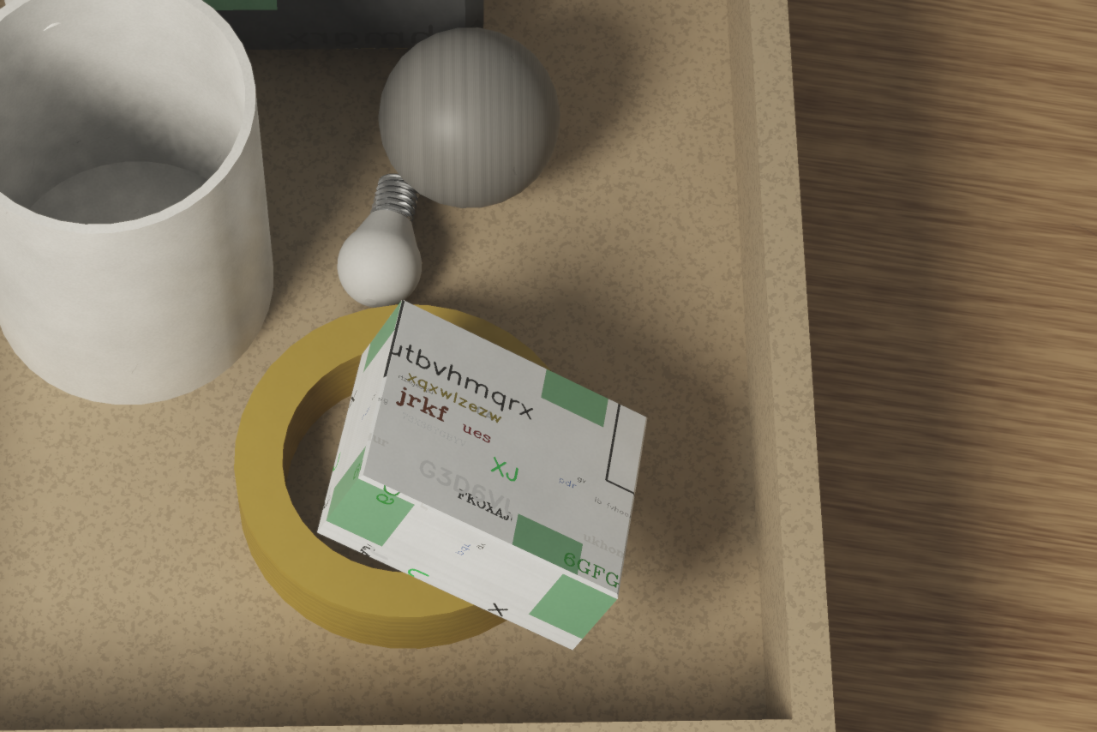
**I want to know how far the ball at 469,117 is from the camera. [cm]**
Roughly 106.6 cm from the viewpoint.

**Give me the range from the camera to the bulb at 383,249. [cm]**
Looks like 108.4 cm.

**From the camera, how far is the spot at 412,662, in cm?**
Looks like 104.9 cm.

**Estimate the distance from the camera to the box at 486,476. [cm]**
It's 99.0 cm away.

